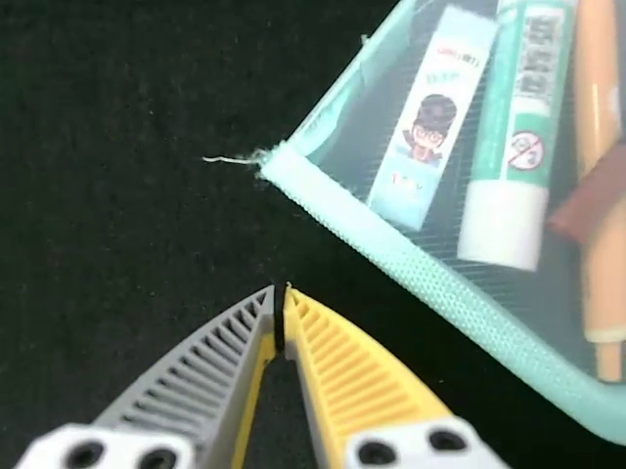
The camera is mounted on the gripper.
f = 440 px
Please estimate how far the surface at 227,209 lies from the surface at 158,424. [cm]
approximately 7.0 cm
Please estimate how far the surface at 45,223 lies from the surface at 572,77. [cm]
approximately 16.1 cm
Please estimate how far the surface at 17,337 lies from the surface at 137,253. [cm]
approximately 4.7 cm
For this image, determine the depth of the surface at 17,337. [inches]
approximately 5.6 in
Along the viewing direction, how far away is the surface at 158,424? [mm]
approximately 82 mm
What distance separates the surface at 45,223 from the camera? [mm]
approximately 144 mm
